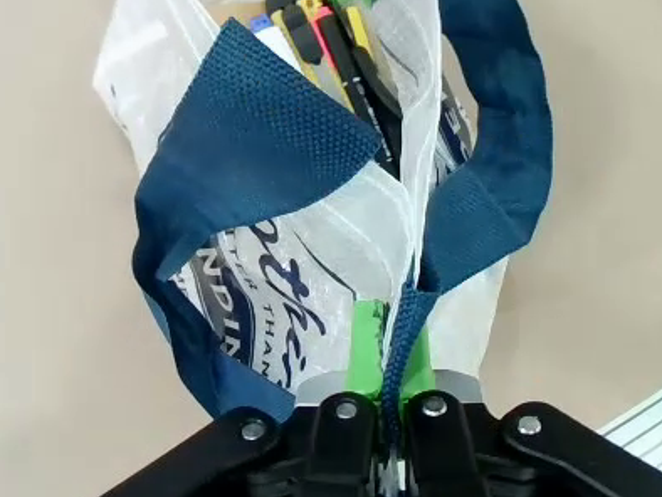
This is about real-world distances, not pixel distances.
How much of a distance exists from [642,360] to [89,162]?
0.440 m

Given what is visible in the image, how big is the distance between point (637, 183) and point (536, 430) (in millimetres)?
378

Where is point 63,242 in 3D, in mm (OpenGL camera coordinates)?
(-185, 1, -392)

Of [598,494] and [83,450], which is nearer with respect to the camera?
[598,494]

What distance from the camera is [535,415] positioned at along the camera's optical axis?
0.106 metres

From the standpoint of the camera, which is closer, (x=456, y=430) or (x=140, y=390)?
(x=456, y=430)

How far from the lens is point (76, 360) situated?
0.406 meters

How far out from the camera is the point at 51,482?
1.381 ft

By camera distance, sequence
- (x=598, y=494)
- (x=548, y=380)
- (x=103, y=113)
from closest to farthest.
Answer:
1. (x=598, y=494)
2. (x=103, y=113)
3. (x=548, y=380)

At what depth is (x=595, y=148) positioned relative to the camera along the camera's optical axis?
409mm

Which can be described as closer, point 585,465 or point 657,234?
point 585,465

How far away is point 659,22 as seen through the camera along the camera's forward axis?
0.397 meters

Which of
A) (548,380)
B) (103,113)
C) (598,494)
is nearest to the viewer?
(598,494)

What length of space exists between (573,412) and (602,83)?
25.5 cm

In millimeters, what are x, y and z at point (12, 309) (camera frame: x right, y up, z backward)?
(-230, -47, -397)

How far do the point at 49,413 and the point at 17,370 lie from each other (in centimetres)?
3.9

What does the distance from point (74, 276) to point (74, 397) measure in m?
0.090

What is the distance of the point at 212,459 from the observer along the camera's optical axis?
0.099 metres

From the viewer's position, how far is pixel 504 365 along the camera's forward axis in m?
0.430

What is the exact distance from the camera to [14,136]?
1.241 ft

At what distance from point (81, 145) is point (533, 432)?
1.188 feet

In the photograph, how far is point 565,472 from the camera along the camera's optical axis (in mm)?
92

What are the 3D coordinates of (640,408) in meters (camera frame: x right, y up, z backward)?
(0.335, -0.184, -0.595)
